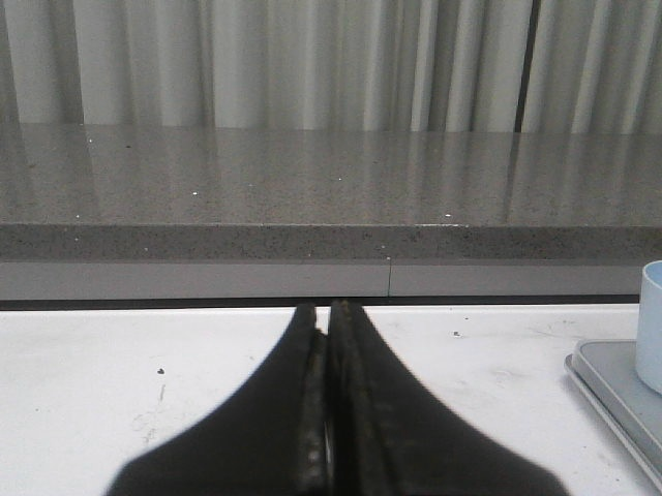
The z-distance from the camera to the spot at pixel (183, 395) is 0.41 meters.
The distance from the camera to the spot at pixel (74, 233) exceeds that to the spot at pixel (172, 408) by 0.12 meters.
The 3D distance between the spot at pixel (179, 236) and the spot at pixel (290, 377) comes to 0.46 meters.
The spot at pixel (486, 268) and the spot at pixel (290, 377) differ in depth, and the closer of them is the spot at pixel (290, 377).
